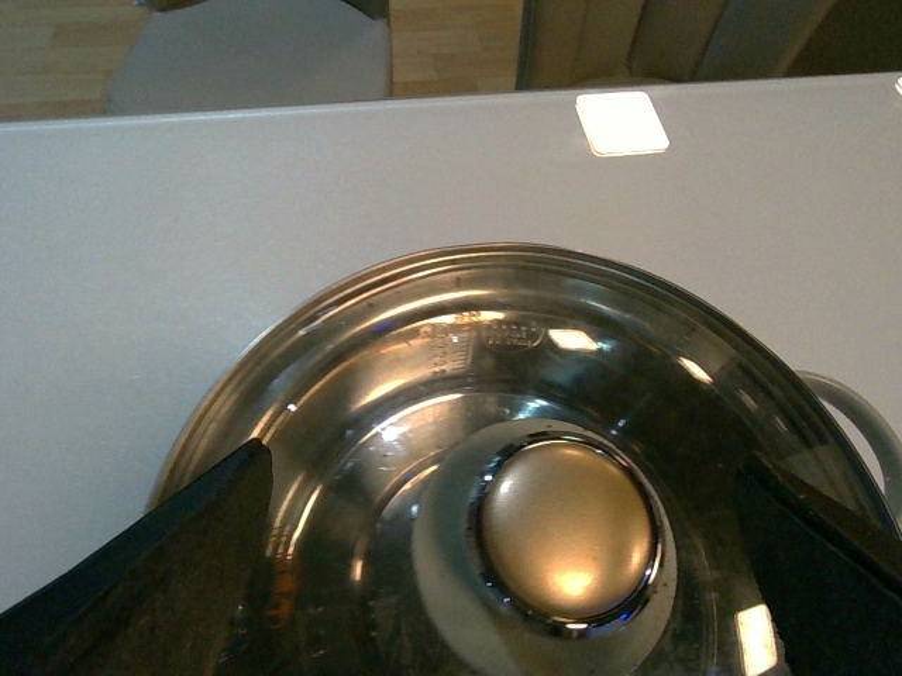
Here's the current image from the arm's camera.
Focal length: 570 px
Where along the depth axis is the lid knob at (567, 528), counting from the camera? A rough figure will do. I'd say 13cm.
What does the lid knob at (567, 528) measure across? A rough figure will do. It's about 4cm across.
